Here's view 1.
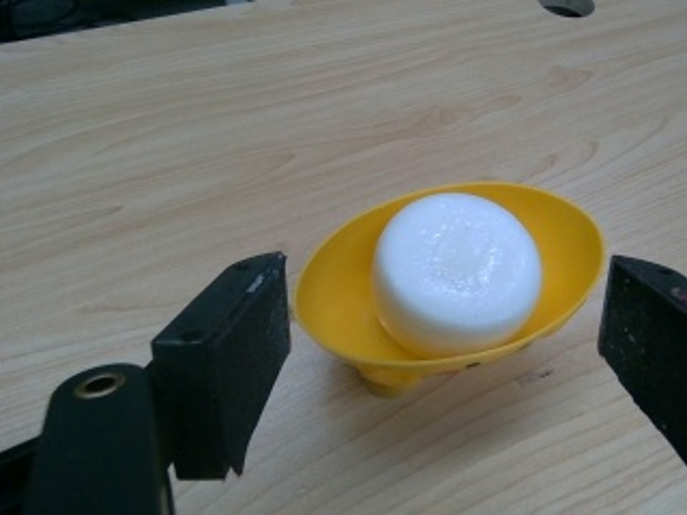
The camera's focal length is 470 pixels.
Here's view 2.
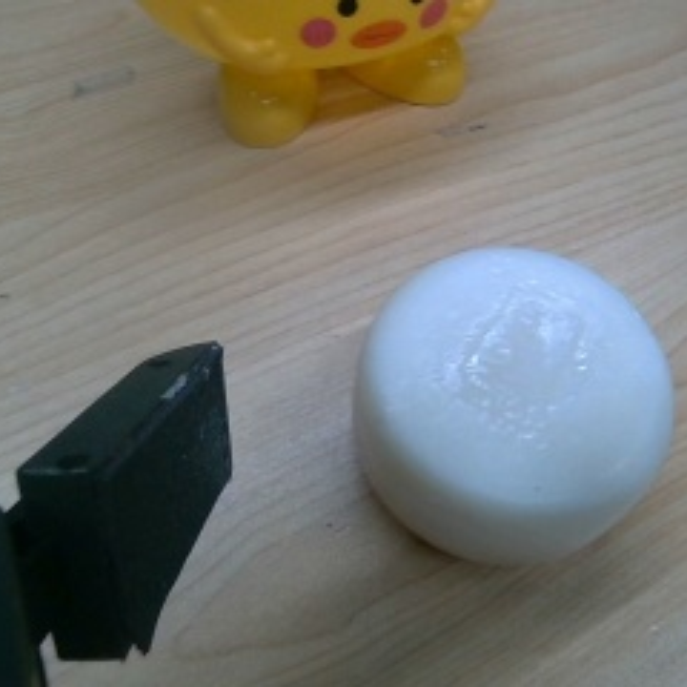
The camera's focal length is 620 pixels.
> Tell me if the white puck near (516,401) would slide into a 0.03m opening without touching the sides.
No.
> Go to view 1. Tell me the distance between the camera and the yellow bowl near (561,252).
0.200m.
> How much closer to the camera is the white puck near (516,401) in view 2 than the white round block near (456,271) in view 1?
0.053m.
